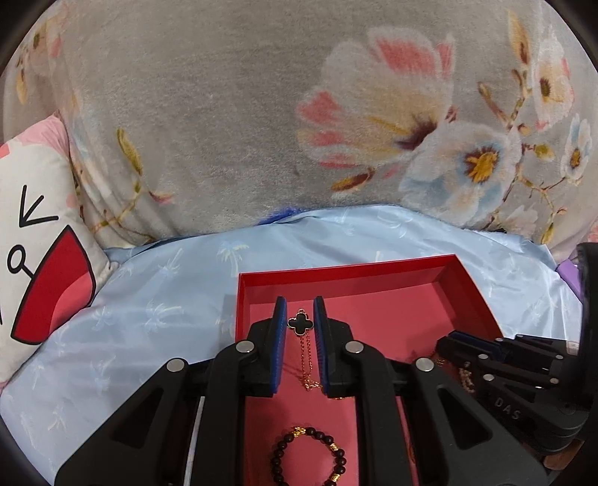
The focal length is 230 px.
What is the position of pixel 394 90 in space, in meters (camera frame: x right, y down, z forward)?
(0.099, -0.158, 0.186)

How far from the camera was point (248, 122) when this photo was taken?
0.221 meters

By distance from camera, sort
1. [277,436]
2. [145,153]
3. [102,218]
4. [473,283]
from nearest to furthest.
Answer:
[277,436], [473,283], [145,153], [102,218]

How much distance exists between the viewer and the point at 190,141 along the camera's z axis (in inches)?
8.97

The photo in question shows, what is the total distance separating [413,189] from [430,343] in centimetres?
20.2

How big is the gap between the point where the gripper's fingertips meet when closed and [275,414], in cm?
11.0

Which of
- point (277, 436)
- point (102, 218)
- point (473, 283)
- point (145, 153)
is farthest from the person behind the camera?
point (102, 218)

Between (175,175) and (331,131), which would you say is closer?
(331,131)

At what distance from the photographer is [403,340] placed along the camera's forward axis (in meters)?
0.202

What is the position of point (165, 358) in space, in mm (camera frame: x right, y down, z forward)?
(-136, 117, 182)

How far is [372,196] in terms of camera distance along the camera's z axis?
296 millimetres

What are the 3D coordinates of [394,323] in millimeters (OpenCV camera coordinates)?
(100, 86, 217)

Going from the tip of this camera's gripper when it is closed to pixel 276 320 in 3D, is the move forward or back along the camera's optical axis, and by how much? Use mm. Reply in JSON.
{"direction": "back", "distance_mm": 33}

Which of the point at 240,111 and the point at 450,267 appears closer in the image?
the point at 240,111

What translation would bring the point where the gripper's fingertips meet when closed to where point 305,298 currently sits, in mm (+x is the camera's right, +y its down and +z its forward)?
(7, 24, 106)

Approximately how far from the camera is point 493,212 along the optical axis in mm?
305

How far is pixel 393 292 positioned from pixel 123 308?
0.321 m

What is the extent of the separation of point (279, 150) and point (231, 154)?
0.057m

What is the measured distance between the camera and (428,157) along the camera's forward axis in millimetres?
244

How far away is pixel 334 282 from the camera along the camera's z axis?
0.742 ft

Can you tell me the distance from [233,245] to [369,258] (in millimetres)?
174

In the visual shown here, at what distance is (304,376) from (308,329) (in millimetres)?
85

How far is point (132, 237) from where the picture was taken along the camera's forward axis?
0.319m

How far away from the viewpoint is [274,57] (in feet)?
0.549

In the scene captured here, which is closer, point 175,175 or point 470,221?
point 175,175

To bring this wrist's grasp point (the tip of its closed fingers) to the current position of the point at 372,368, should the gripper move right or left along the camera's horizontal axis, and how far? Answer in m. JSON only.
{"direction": "right", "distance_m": 0.024}

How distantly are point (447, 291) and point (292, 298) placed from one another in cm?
19.1
